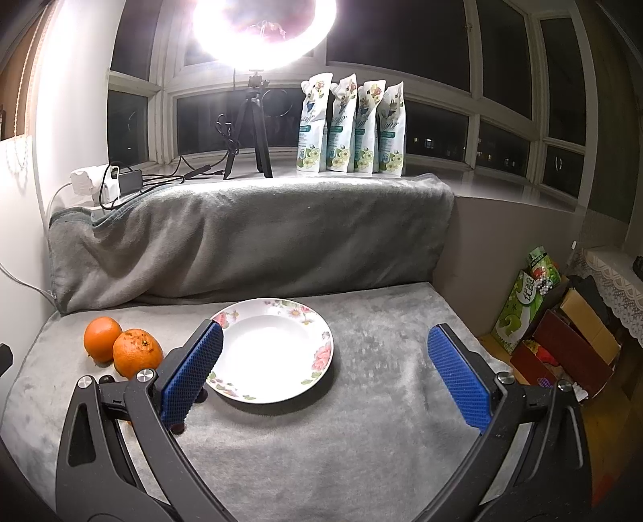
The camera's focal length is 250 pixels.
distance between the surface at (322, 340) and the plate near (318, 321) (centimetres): 3.2
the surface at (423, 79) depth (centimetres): 93.5
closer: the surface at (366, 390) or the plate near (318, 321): surface at (366, 390)
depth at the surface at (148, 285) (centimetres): 34.5
